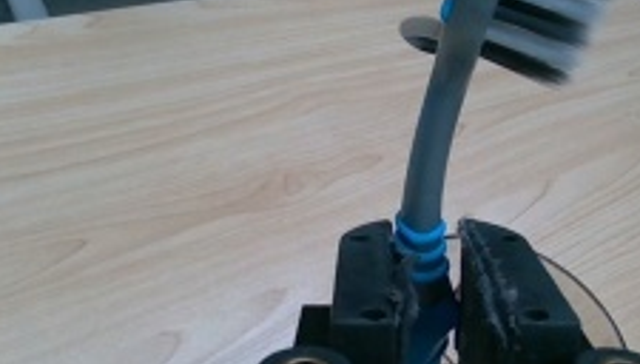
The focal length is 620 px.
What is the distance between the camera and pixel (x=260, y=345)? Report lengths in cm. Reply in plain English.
Pixel (x=260, y=345) sits 26.0 cm from the camera.
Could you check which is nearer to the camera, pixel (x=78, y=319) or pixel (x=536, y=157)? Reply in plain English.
Weighing pixel (x=78, y=319) against pixel (x=536, y=157) for camera distance, the nearer is pixel (x=78, y=319).
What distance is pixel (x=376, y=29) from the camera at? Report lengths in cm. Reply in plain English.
Pixel (x=376, y=29) has a depth from the camera of 45.0 cm.
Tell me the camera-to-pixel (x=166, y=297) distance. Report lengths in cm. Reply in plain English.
Pixel (x=166, y=297) lies at roughly 27.1 cm from the camera.
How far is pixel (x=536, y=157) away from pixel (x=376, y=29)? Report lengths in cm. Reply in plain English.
A string stretched from pixel (x=536, y=157) to pixel (x=376, y=29) would measure 15.0 cm.
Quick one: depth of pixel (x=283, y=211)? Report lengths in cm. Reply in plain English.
The z-distance from the camera to pixel (x=283, y=211) is 31.5 cm.
